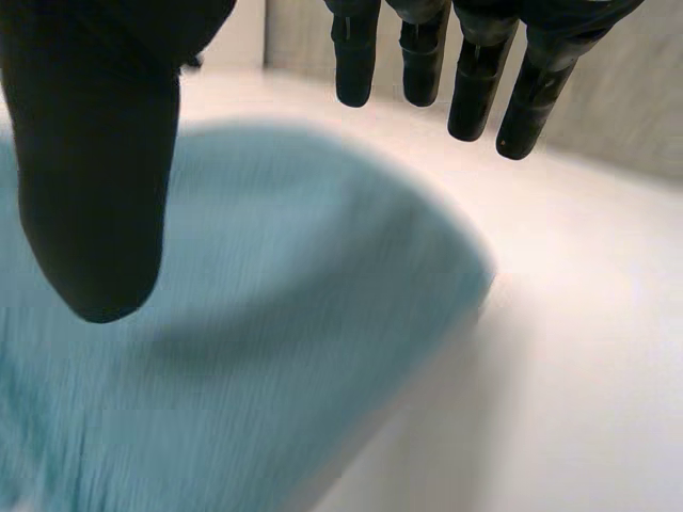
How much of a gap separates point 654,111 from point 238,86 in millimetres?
608

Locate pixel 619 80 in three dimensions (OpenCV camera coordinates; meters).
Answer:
(0.364, -0.222, 0.538)

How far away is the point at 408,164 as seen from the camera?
0.547m

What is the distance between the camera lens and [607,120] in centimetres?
55.5

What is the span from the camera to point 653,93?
20.33 inches

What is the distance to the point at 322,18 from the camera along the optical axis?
0.826 metres

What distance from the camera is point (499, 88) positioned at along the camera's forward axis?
2.099 feet

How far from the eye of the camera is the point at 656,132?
52.2 centimetres

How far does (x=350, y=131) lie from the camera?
2.072ft

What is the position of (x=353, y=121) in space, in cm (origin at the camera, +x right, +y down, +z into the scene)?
(2.6, -21.4, 68.3)

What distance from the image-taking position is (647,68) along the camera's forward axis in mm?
515

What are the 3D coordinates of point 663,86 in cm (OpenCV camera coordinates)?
(39.8, -20.2, 50.9)

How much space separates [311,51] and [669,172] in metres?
0.652

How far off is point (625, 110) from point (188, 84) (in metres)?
0.631

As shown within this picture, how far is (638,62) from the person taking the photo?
520 mm
